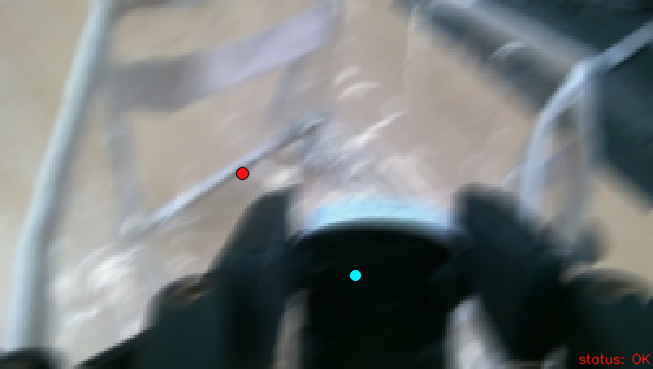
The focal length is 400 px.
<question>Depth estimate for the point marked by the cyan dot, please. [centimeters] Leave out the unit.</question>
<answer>9.1</answer>
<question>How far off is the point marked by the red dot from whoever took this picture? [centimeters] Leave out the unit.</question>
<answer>32.9</answer>
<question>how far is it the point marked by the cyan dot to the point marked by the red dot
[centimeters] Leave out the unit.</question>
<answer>25.2</answer>
